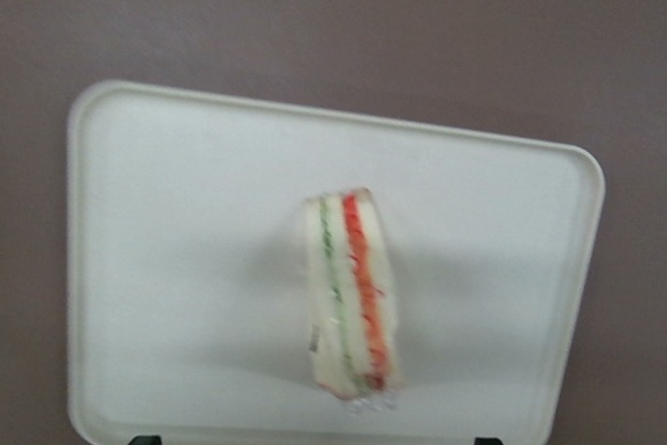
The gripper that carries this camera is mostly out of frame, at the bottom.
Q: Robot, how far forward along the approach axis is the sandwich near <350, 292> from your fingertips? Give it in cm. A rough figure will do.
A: Approx. 20 cm.
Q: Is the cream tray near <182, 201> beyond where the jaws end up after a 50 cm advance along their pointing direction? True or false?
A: False.
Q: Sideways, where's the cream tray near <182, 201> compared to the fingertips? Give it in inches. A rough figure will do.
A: 4 in left.
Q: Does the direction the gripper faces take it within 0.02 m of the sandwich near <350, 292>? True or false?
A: True.
